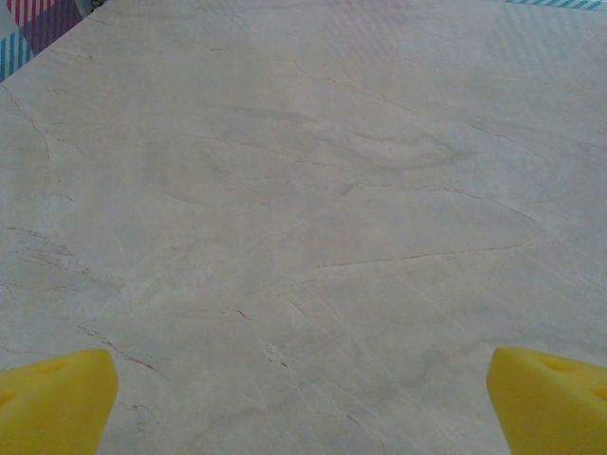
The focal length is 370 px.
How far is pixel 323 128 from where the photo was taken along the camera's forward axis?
23.7 centimetres

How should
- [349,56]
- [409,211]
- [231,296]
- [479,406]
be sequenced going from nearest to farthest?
[479,406]
[231,296]
[409,211]
[349,56]

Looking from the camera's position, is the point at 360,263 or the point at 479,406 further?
the point at 360,263

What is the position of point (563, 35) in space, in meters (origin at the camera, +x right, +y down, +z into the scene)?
(0.231, -0.168, 0.321)

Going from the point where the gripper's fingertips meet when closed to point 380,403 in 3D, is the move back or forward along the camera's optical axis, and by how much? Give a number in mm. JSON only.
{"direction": "forward", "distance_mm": 45}

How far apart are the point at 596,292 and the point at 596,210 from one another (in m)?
0.055

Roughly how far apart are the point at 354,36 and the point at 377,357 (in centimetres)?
27.1

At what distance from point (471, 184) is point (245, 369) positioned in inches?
6.16

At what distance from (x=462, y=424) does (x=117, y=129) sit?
0.792 ft

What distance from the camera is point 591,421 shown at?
0.206 ft

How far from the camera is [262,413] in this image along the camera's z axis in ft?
0.443

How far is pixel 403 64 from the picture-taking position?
11.29 inches

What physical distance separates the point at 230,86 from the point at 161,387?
0.204m

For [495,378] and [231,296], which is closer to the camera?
[495,378]

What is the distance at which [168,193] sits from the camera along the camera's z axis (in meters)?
0.201

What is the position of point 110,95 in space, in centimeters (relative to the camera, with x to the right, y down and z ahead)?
(-13.0, -9.3, 25.7)

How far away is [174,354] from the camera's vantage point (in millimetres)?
148

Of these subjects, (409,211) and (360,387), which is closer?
(360,387)

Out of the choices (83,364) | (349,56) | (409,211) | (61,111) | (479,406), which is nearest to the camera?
(83,364)

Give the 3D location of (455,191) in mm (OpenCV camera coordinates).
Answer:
(87, -20, 205)

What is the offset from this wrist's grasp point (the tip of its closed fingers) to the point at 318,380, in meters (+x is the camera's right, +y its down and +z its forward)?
(0.007, 0.023, 0.050)

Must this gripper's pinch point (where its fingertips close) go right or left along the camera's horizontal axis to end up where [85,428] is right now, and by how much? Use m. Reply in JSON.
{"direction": "left", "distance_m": 0.048}

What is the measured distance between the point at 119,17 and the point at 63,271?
0.881ft

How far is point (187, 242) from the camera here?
0.595 feet

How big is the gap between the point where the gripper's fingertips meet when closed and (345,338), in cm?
6.4

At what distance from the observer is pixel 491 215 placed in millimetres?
194

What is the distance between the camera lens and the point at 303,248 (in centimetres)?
18.0
